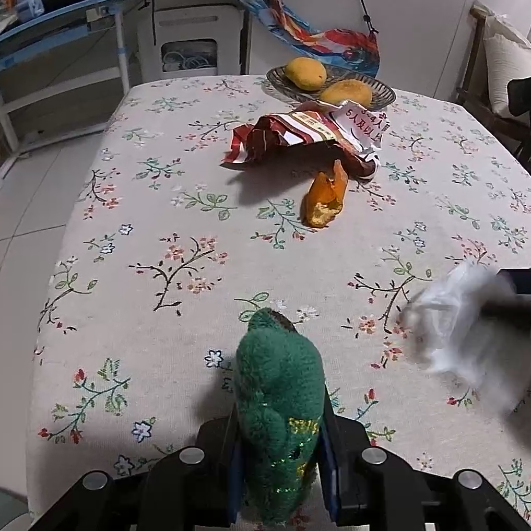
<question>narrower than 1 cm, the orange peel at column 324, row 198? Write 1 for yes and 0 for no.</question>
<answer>0</answer>
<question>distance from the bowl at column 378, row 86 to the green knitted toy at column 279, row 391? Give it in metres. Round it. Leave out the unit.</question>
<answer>0.41</answer>
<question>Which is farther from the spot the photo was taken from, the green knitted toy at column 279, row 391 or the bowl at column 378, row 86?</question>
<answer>bowl</answer>
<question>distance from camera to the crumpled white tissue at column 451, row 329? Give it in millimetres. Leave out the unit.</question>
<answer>165</answer>
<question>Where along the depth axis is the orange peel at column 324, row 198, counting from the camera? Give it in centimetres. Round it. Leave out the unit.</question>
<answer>19</answer>
